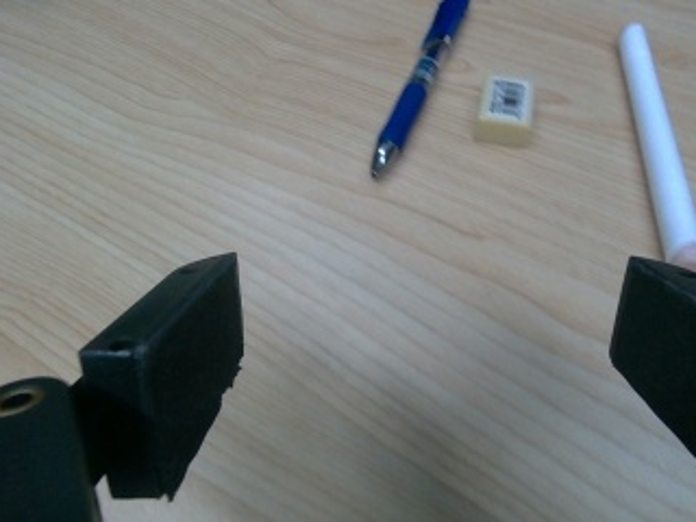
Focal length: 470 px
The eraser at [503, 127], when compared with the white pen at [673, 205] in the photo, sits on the left.
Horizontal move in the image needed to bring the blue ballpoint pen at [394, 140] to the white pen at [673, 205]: right.
